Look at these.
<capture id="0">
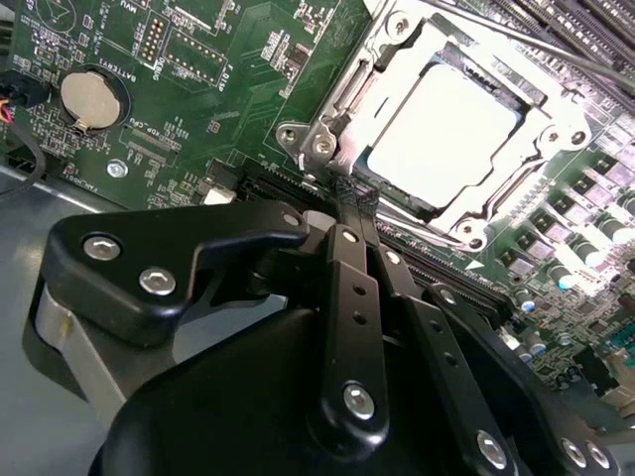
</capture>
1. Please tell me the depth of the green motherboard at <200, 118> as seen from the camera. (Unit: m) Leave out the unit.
0.145
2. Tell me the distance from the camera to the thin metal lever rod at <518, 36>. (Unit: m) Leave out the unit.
0.128
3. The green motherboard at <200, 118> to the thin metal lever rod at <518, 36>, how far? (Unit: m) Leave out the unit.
0.113
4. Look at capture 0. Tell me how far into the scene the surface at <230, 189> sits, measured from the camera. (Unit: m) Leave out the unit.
0.142
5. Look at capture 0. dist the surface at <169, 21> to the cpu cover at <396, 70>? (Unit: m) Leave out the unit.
0.076
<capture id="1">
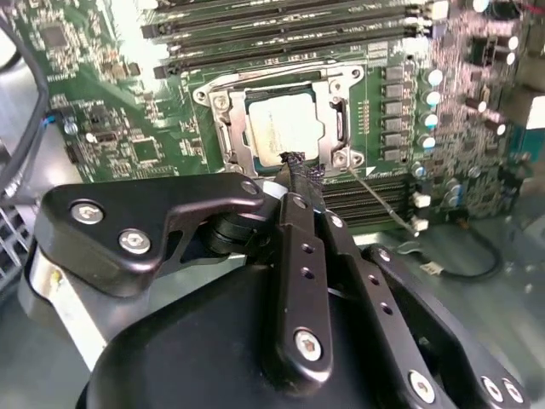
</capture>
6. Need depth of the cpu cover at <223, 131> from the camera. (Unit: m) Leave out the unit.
0.212
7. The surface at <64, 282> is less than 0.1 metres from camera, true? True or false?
True
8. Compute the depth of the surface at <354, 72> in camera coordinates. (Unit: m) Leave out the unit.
0.200
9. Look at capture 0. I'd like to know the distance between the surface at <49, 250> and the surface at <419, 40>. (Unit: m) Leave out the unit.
0.117
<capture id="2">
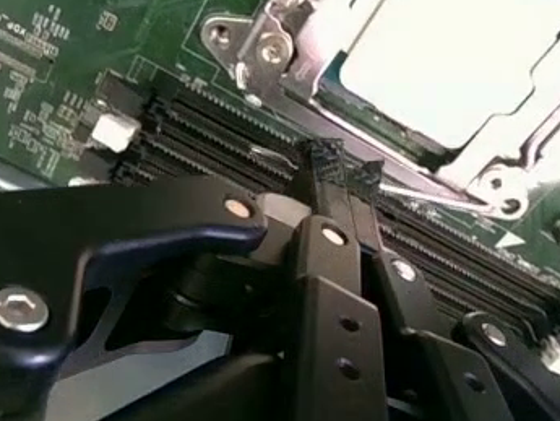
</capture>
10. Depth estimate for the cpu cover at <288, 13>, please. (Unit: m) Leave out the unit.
0.152
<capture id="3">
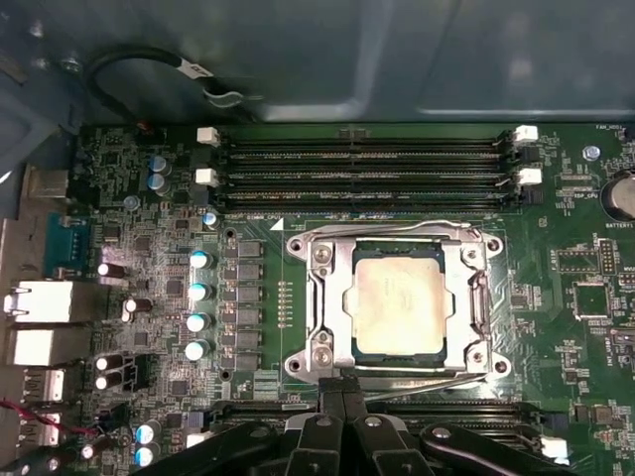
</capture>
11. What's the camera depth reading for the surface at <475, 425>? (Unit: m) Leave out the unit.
0.172
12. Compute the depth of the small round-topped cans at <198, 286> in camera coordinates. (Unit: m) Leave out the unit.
0.178
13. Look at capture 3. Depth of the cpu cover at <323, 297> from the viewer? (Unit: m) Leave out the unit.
0.180
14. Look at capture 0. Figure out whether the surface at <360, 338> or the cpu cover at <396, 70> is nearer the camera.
surface at <360, 338>
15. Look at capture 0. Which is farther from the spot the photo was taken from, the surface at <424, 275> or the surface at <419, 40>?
surface at <424, 275>
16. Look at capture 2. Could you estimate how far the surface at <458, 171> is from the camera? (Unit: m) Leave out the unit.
0.172
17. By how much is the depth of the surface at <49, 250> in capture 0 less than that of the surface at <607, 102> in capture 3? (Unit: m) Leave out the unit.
0.114
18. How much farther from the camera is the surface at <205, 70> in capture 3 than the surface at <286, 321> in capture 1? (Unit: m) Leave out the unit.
0.093
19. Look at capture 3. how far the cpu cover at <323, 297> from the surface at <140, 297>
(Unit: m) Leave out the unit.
0.087
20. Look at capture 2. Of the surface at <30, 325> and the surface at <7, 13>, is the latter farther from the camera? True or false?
True
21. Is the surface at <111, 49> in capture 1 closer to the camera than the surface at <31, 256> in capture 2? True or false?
False
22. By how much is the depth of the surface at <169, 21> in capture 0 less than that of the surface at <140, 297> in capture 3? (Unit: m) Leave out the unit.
0.059
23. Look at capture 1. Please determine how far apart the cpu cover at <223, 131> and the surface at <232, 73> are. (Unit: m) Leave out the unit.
0.035
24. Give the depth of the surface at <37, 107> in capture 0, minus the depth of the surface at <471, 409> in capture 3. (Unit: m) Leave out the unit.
-0.031
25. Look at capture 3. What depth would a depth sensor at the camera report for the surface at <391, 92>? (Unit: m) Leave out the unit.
0.174
